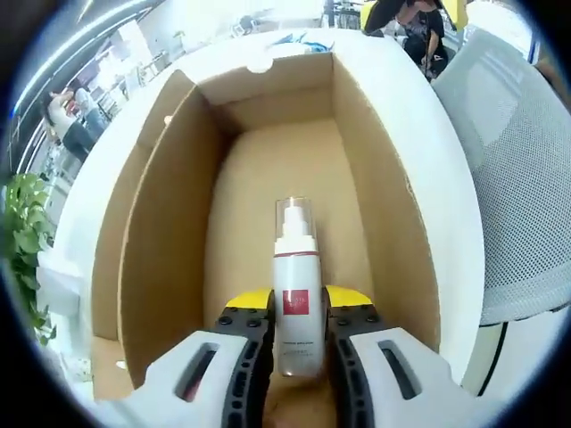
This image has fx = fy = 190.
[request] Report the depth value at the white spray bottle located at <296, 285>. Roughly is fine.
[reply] Maybe 10 cm.
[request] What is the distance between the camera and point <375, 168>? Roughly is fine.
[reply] 11 cm or so.
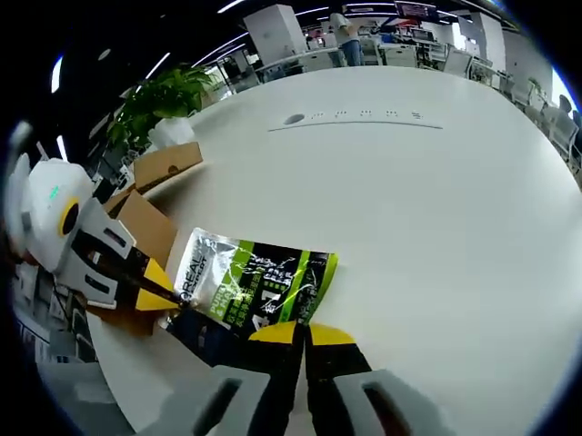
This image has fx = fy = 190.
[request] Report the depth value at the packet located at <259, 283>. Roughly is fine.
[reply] Maybe 14 cm.
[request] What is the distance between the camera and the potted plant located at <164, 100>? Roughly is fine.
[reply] 34 cm or so.
